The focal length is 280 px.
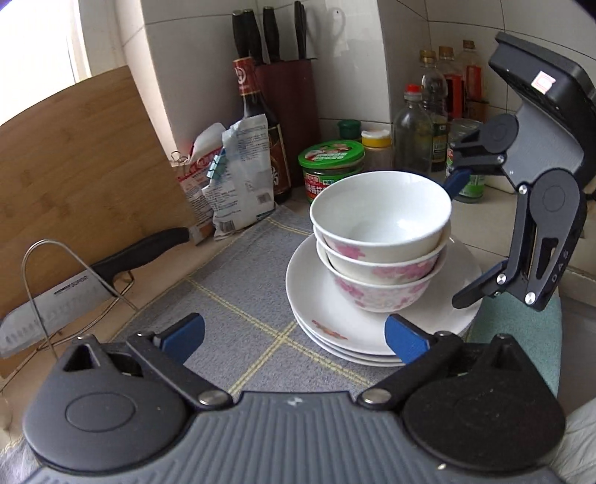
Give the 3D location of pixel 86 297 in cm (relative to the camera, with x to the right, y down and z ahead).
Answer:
(-23.3, 5.2, 24.5)

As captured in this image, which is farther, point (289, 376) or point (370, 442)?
point (289, 376)

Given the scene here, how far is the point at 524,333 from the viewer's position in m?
0.19

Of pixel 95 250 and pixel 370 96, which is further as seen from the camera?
pixel 370 96

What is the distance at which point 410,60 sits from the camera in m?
0.38

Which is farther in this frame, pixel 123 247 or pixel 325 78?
pixel 325 78

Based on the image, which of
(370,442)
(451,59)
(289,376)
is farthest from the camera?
(451,59)

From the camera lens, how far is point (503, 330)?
203 mm

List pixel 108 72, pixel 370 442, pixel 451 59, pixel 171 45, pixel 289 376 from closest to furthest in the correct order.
pixel 370 442 → pixel 289 376 → pixel 108 72 → pixel 171 45 → pixel 451 59

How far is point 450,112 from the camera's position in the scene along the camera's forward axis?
17.50 inches

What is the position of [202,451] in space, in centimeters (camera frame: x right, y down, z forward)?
(-1.6, 3.6, 3.8)

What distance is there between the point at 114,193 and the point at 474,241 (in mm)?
453

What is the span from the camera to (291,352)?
238 mm

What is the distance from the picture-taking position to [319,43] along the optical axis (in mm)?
391

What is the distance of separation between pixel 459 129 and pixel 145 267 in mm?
515

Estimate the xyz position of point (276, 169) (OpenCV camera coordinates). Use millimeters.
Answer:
(-27, -126, 418)

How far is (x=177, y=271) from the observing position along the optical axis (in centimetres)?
35.6

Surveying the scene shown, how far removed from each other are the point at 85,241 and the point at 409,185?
13.35 inches

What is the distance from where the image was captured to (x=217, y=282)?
0.33m

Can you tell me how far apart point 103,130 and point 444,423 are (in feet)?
1.25

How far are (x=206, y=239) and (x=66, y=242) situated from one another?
21.5 centimetres

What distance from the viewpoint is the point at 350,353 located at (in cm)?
18.5

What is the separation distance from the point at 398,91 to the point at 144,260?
0.46 m
